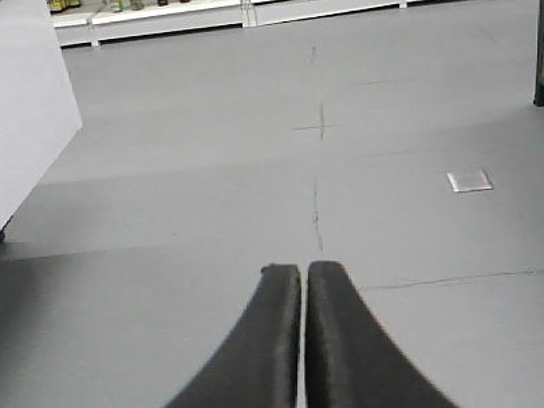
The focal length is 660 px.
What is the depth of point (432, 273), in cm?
163.4
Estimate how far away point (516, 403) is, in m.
1.252
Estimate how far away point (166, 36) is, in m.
3.964
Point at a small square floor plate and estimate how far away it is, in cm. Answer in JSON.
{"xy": [469, 181], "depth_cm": 200.3}
